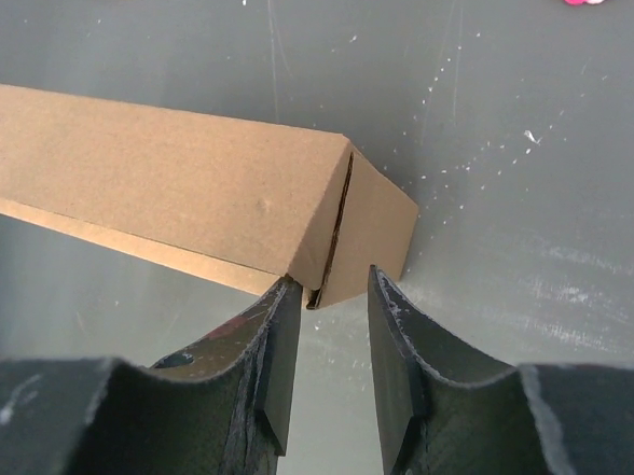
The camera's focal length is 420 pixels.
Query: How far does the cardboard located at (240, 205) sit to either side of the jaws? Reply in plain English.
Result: From here, 3.4 centimeters left.
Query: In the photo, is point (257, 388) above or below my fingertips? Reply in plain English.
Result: In the photo, point (257, 388) is below the fingertips.
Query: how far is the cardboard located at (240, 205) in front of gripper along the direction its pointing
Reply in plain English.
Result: 2.1 centimeters in the pointing direction.
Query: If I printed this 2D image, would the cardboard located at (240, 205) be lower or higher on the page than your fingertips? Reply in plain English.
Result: In the 2D image, the cardboard located at (240, 205) appears higher than the fingertips.
